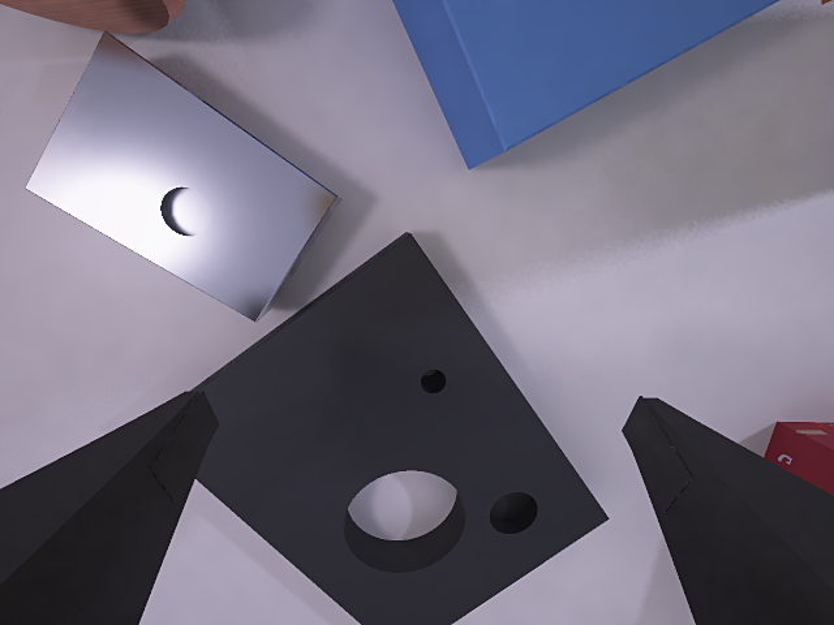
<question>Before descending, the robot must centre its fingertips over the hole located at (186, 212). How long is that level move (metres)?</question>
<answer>0.082 meters.</answer>
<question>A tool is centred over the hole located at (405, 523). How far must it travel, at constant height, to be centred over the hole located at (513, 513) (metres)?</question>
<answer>0.048 meters.</answer>
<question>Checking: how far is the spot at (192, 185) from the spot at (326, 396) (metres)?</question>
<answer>0.082 meters.</answer>
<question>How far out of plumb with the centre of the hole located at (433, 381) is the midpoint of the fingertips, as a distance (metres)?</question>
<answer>0.019 meters.</answer>
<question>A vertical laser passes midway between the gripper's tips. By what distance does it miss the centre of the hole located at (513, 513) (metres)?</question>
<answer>0.094 meters.</answer>
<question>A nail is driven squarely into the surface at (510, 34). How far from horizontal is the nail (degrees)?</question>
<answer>90°.</answer>
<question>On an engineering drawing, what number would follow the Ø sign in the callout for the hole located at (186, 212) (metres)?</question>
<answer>0.015 meters.</answer>
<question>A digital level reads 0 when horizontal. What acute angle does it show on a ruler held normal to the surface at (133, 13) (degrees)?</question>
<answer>0°.</answer>
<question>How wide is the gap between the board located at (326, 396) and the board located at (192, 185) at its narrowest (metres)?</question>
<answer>0.007 meters.</answer>
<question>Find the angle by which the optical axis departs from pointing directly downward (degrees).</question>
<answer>16°.</answer>
